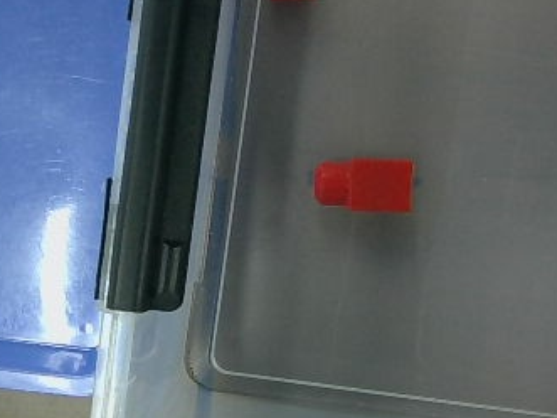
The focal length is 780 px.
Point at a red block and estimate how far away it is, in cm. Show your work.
Pixel: (366, 184)
Endpoints: (315, 185), (411, 185)
Apparent size = 411 - 315 = 96 px
Actual size ~ 5.7 cm
Distance from the camera = focal length * actual size / apparent size = 780 * 5.7 / 96 = 46.3 cm
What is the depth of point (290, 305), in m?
0.506
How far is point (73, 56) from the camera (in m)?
0.498
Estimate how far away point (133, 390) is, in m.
0.353
